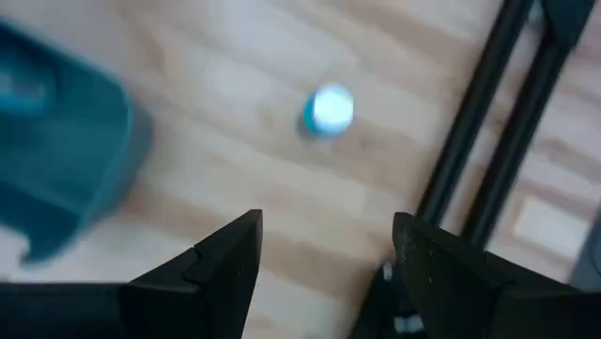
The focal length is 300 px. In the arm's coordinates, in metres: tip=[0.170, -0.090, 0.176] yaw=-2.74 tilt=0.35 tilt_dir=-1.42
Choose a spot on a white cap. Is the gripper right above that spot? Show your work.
White cap: pixel (329, 109)
Spot straight below the gripper: (295, 184)
Offset right in the image ≈ 0.015 m
Offset up in the image ≈ 0.057 m
Image right, in the arm's axes = (cos(yaw), sin(yaw)) = (cos(-2.74), sin(-2.74)) = (-0.920, -0.391)
Image up, in the arm's axes = (-sin(yaw), cos(yaw)) = (0.391, -0.920)
Move = offset right · image right + offset up · image up = 0.015 · (-0.920, -0.391) + 0.057 · (0.391, -0.920) = (0.008, -0.058) m
Target = tip + move = (0.170, -0.090) + (0.008, -0.058) = (0.178, -0.148) m
Length of the move = √(0.008² + (-0.058)²) = 0.059 m
Lined up (within 0.02 m)? 0.059 ≥ 0.02, so no
